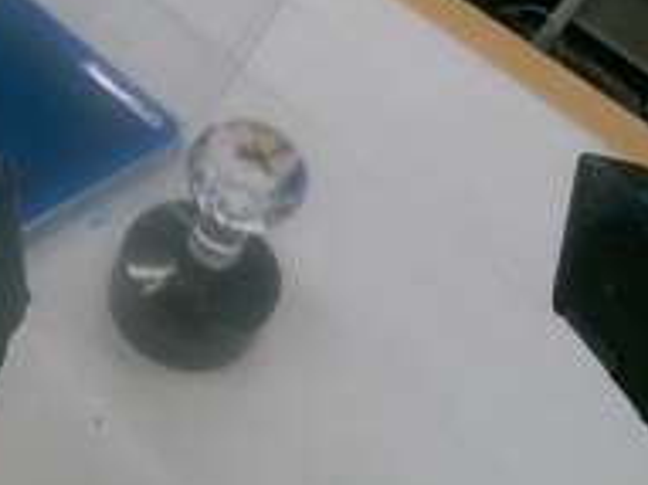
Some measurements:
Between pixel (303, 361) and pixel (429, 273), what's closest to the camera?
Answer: Pixel (303, 361).
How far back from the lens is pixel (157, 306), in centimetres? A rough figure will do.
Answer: 22 cm.
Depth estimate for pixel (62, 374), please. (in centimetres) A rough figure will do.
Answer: 21 cm.
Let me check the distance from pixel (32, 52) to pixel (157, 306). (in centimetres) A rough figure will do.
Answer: 13 cm.
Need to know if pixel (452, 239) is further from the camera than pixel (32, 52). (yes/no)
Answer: Yes.
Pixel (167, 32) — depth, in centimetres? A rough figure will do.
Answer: 28 cm.
